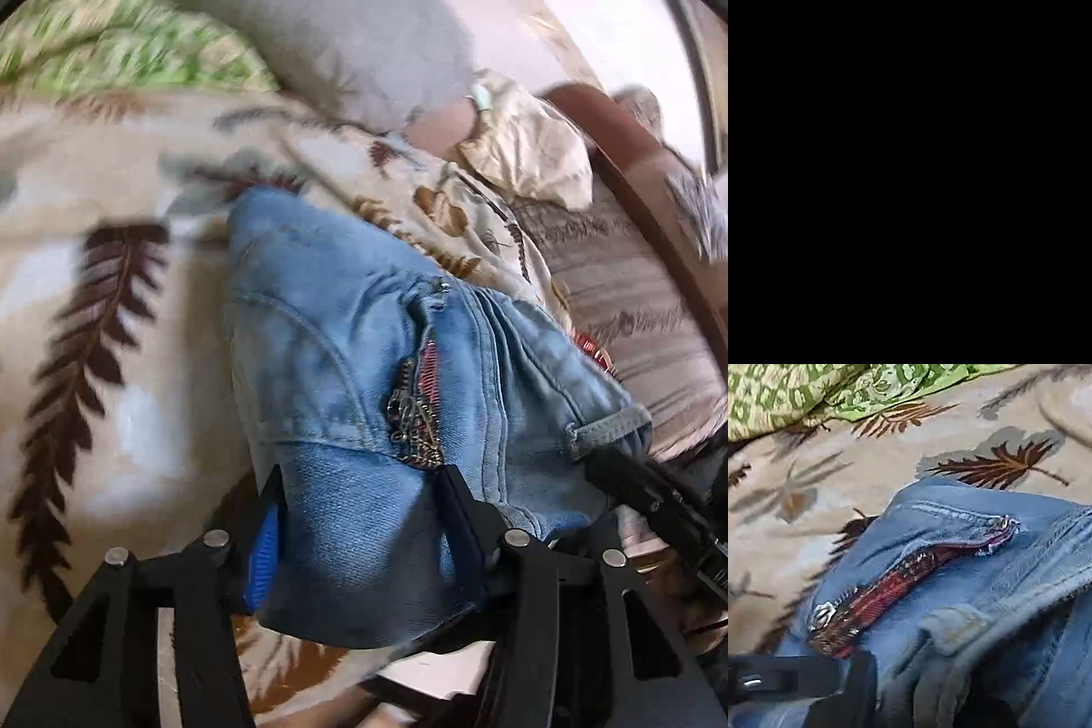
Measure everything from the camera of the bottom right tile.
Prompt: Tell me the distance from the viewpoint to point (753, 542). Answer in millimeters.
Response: 433

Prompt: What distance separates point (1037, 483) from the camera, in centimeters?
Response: 33.3

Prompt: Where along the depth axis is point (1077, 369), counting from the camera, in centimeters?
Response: 44.3

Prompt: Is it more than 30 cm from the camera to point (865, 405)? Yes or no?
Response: Yes.

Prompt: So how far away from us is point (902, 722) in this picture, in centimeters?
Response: 11.3

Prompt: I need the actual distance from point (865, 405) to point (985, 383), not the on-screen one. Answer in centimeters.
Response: 16.8

